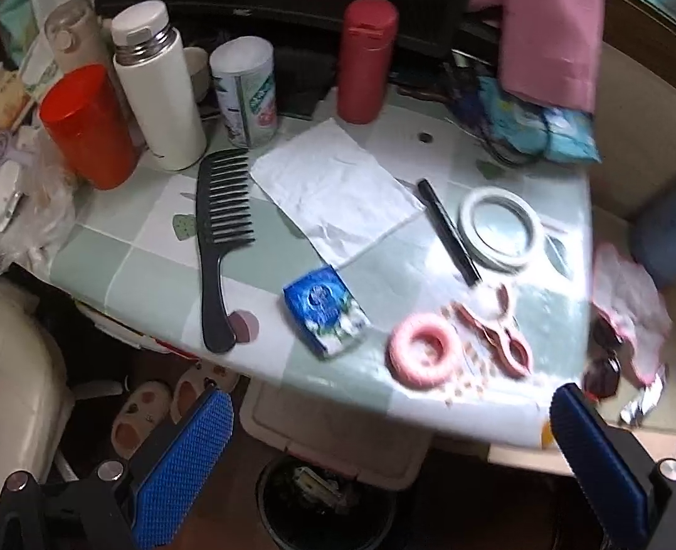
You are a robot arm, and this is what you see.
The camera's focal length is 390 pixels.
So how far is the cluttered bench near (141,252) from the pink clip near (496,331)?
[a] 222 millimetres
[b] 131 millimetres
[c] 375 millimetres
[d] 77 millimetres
c
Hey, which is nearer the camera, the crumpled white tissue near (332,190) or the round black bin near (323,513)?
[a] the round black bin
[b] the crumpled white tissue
b
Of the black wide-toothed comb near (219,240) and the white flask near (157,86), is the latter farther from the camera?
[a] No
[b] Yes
a
